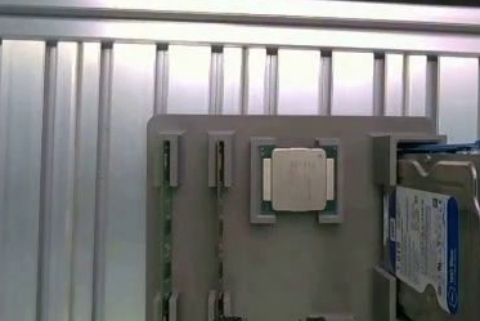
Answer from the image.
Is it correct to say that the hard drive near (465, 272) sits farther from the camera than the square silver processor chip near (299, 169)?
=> no
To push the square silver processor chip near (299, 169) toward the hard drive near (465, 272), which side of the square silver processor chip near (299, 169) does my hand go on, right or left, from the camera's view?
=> left
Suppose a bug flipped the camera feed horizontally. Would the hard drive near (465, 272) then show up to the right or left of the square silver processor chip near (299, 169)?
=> left
